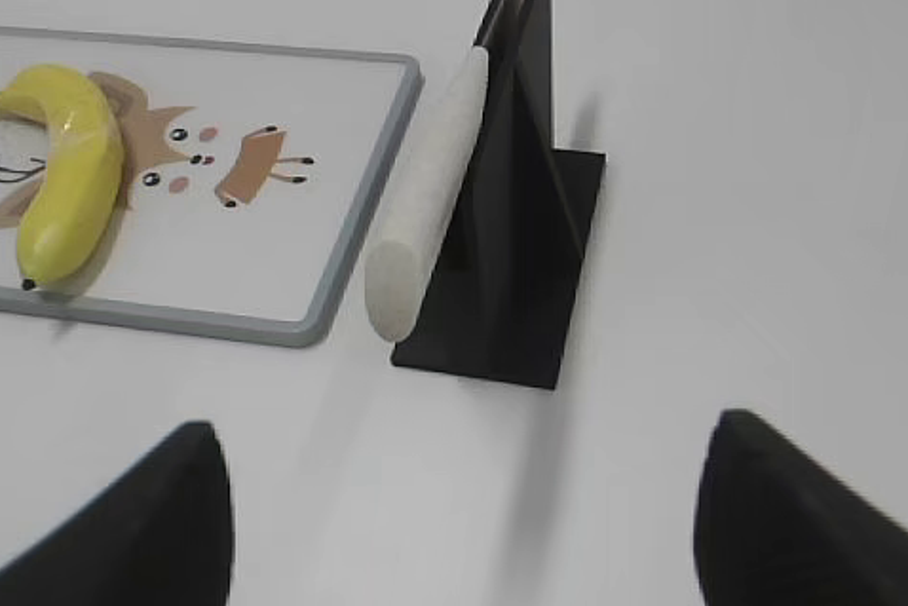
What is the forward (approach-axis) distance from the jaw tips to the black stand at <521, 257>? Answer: 0.31 meters
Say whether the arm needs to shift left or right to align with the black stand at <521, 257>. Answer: Right
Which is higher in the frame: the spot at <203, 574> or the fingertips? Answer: The fingertips
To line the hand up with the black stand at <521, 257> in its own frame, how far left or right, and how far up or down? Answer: Right: 0.03 meters, then down: 0.09 meters
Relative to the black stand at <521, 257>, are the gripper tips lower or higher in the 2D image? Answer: Lower
